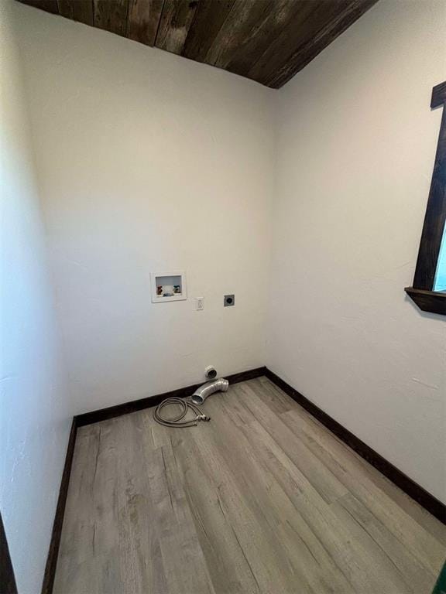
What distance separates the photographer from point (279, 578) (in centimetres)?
89

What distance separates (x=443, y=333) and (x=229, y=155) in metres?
1.70

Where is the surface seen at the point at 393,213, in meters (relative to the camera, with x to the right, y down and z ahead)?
(0.87, -0.42, 1.15)

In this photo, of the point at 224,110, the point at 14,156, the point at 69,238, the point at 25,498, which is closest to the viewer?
the point at 25,498

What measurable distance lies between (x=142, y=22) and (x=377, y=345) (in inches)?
86.8

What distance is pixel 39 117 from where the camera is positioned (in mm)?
1233

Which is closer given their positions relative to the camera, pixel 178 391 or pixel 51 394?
pixel 51 394

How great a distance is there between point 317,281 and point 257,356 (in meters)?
0.99

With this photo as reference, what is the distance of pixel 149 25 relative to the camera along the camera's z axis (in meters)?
1.26

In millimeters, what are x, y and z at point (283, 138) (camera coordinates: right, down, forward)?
(474, -1236, 1772)

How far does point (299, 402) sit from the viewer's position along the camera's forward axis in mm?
1854

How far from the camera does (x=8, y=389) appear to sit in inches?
27.8

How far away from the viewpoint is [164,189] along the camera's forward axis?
1.57m

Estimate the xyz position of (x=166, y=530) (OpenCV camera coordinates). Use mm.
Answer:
(-260, 1067, 1038)

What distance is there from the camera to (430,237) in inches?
40.1

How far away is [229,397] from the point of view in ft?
6.42

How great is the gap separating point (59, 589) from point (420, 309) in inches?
74.4

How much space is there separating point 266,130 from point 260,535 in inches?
99.9

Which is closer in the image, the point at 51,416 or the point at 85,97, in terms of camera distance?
the point at 51,416

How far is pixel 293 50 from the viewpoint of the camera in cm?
140

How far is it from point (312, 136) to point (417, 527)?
7.31 feet

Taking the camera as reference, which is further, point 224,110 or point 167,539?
point 224,110

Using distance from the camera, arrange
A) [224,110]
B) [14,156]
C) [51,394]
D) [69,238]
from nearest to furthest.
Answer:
[14,156], [51,394], [69,238], [224,110]
